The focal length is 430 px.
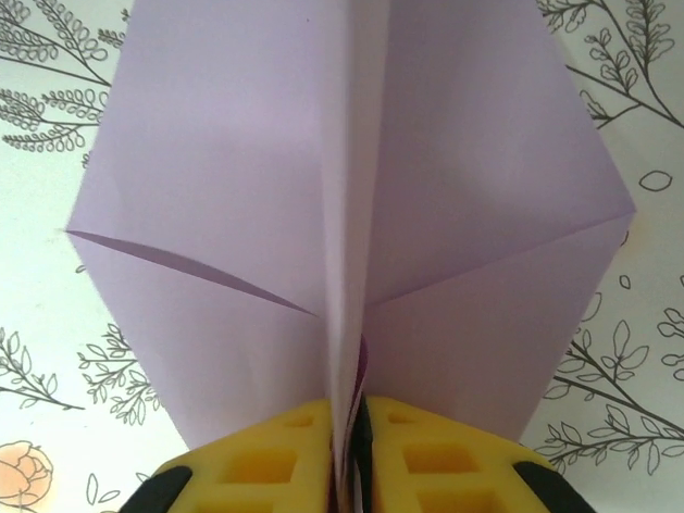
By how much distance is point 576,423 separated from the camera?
9.2cm

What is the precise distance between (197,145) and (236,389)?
5.4 centimetres

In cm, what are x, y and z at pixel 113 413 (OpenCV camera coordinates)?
(-5.3, 3.6, 9.8)

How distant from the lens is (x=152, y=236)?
92mm

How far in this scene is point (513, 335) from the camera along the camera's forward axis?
89 millimetres

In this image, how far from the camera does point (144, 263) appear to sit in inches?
3.65

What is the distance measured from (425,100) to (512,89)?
1.7 cm

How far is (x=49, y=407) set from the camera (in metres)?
0.098

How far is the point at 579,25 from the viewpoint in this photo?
0.277 feet

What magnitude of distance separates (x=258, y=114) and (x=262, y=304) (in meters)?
0.040

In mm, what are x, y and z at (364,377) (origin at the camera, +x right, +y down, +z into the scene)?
(5, 25, 87)

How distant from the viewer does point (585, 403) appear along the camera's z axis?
0.092 meters

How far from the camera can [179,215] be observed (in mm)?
91

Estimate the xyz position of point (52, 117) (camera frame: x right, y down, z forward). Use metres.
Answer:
(-0.063, -0.030, 0.092)

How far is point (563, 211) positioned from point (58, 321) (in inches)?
4.45

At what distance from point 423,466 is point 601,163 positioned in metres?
0.068

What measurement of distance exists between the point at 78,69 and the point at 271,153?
1.82 inches

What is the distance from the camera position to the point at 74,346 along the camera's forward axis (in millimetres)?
97
